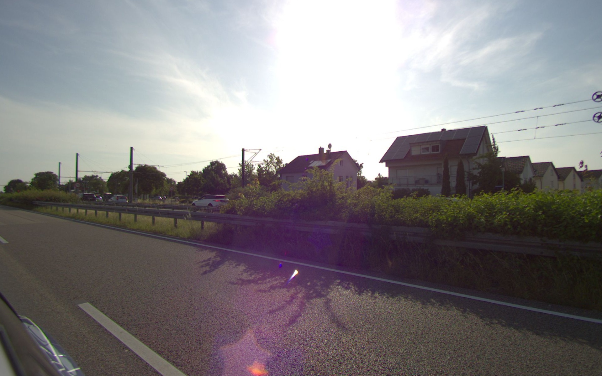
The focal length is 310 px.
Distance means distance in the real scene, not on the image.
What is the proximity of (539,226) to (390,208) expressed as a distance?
265cm

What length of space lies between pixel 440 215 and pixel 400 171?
130 ft

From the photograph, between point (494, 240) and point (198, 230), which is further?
point (198, 230)

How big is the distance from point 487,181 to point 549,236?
101 feet

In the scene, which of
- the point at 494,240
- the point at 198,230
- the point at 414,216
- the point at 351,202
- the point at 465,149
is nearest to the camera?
the point at 494,240

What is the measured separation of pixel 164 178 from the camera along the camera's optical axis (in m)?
78.3

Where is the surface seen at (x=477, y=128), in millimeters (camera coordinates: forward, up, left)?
(40163, 7254, -23217)

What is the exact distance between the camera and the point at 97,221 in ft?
54.3

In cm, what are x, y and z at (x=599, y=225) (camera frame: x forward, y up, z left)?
(424, -51, -410)

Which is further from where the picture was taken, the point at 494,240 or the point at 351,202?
the point at 351,202

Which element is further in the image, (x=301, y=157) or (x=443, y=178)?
(x=301, y=157)

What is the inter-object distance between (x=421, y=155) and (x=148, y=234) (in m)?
36.6

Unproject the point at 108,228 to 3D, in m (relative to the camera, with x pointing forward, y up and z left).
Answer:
(13.40, -1.74, 8.04)

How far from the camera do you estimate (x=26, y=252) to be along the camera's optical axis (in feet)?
26.3

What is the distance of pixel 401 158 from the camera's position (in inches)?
1641

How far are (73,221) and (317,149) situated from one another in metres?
42.0

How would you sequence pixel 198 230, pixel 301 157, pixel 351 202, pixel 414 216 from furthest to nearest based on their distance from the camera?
pixel 301 157, pixel 198 230, pixel 351 202, pixel 414 216

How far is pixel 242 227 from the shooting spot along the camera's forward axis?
10489 mm

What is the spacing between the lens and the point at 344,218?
6.93 m

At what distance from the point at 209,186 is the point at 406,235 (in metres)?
64.5

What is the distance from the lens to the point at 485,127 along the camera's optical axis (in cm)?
3995

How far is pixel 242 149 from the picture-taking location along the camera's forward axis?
36.2 meters

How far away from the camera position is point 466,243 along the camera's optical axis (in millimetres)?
5310
